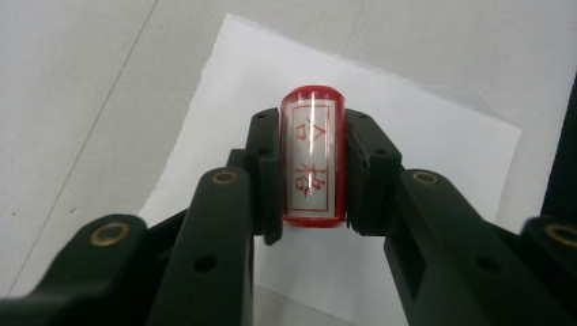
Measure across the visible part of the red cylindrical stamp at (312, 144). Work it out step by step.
Actual span ~ 4.9 cm
Opposite edges: (312, 86), (312, 227)
Span in the image = 227 - 86 = 141 px
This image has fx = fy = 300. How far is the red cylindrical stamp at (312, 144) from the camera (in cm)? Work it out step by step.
Distance from the camera = focal length * actual span / span in the image = 300 * 4.9 / 141 = 10.4 cm
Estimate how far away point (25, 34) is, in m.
0.134
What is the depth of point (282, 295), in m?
0.124
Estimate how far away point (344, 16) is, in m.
0.141
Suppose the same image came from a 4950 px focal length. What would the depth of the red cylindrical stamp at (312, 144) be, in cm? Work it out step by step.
Distance from the camera = focal length * actual span / span in the image = 4950 * 4.9 / 141 = 172.0 cm
